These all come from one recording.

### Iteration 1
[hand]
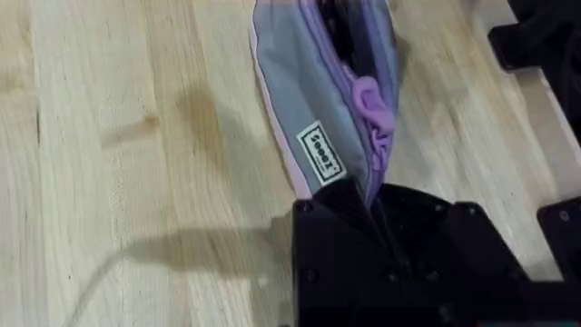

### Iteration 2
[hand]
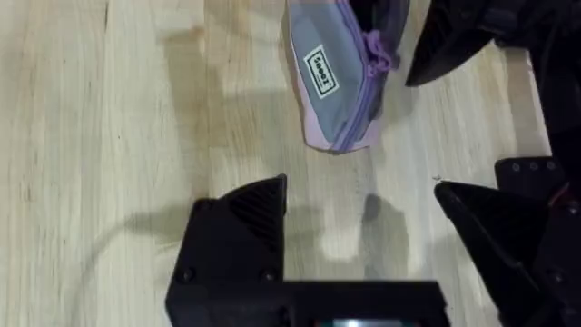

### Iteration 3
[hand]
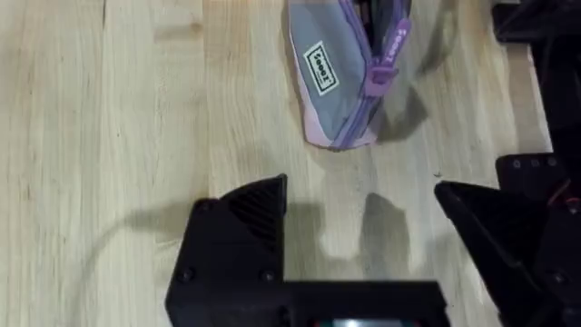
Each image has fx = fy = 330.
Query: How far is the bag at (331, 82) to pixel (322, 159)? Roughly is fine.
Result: approx. 0.08 metres
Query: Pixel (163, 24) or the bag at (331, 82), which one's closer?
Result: the bag at (331, 82)
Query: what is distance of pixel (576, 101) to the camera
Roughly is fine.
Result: approx. 0.36 metres
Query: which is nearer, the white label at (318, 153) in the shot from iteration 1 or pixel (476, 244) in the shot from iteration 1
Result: pixel (476, 244) in the shot from iteration 1
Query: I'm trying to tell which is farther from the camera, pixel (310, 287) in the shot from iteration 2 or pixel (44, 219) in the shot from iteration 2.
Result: pixel (44, 219) in the shot from iteration 2
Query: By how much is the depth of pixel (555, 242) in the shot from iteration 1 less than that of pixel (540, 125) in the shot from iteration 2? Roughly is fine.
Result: 0.09 metres
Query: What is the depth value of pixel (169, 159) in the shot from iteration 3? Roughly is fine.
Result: approx. 0.30 metres
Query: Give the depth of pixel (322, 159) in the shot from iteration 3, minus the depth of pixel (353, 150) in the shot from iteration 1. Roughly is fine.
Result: 0.13 metres
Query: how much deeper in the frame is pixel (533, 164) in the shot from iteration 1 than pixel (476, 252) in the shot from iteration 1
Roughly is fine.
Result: approx. 0.15 metres
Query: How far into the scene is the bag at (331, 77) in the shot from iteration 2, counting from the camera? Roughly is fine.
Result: approx. 0.27 metres
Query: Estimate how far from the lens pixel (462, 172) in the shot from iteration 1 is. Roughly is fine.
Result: approx. 0.28 metres
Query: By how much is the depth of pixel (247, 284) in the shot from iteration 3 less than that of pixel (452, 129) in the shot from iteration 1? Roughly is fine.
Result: 0.19 metres
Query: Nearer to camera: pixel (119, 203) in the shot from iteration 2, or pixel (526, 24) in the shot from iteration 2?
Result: pixel (119, 203) in the shot from iteration 2
